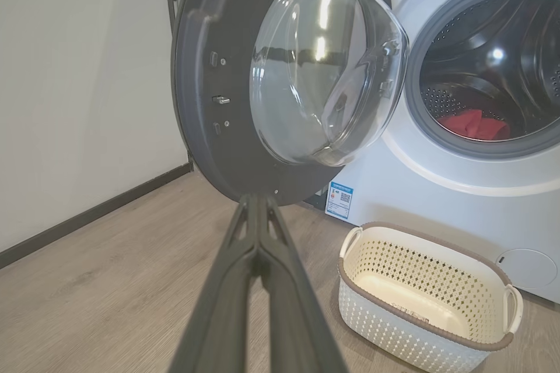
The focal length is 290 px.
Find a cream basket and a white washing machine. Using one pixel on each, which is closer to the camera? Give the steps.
Cream basket: pixel (419, 334), depth ~ 45.8 cm
White washing machine: pixel (477, 211), depth ~ 63.2 cm
Compare the depths: 45.8 < 63.2
Closer to the camera: cream basket
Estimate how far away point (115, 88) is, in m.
0.89
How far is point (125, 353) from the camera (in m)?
0.57
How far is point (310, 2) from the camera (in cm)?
37.1
